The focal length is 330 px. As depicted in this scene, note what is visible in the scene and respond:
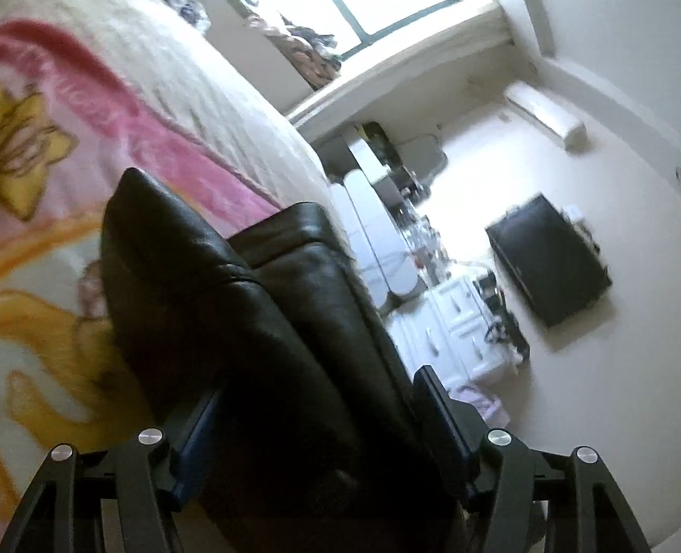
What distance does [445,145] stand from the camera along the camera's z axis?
8.618 ft

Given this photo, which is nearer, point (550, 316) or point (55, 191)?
point (55, 191)

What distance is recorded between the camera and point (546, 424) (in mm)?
1283

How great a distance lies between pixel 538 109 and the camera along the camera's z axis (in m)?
2.063

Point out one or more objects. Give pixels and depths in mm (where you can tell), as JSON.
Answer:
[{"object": "black wall screen", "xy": [547, 258], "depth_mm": 1634}, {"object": "pink cartoon blanket", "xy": [8, 179]}, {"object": "black leather garment", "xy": [272, 337]}, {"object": "air conditioner", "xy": [544, 115], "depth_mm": 1994}]

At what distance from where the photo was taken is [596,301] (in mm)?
1406

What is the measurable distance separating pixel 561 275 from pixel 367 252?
118.7 centimetres

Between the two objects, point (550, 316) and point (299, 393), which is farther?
point (550, 316)

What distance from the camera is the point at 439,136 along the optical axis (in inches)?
106.84

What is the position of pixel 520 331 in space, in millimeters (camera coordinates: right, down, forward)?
(925, 268, 1467)

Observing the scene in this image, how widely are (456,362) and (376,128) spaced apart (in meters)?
2.240

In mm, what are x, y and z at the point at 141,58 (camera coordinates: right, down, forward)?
(-486, -558, 564)

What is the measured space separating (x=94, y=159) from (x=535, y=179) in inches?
97.26

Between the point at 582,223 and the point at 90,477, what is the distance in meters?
2.251

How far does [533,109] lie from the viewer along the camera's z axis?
2.092 meters

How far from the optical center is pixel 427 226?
7.387ft

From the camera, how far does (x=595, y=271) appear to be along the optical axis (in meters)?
1.432

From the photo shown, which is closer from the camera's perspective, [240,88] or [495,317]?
[240,88]
